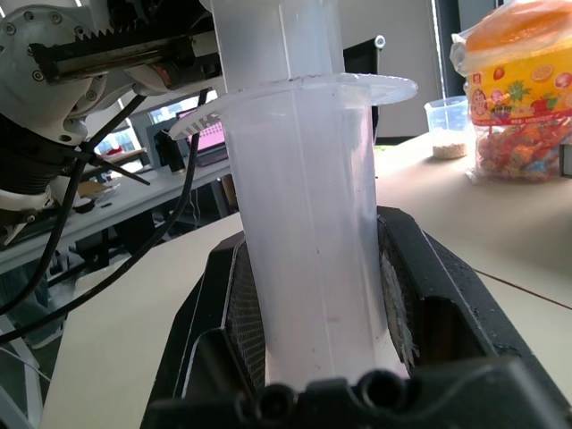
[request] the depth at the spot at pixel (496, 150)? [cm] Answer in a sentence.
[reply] In camera coordinates, the spot at pixel (496, 150) has a depth of 44.7 cm.
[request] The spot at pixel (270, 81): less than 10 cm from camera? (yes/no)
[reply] Yes
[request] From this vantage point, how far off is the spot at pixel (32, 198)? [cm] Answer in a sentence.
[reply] The depth of the spot at pixel (32, 198) is 21.7 cm.
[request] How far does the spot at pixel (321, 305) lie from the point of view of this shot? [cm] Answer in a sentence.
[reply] The spot at pixel (321, 305) has a depth from the camera of 7.9 cm.
